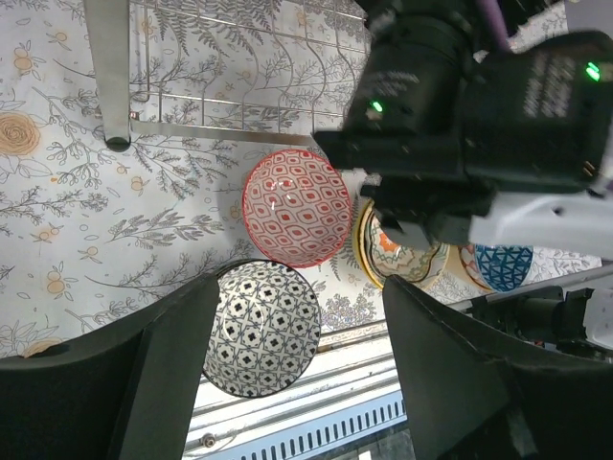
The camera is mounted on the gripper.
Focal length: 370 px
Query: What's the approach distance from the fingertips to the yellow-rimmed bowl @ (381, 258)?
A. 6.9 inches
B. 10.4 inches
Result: A
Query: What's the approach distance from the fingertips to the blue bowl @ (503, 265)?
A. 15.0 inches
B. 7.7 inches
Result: B
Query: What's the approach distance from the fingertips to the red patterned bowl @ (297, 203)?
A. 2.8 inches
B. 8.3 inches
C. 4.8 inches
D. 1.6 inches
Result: B
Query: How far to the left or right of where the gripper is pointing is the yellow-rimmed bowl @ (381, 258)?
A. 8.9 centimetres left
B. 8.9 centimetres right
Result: B
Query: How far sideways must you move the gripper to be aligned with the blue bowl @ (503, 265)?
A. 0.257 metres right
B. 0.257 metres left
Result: A
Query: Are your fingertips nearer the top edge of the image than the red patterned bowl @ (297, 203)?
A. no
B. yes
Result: A
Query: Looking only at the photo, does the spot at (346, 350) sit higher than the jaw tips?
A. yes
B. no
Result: B
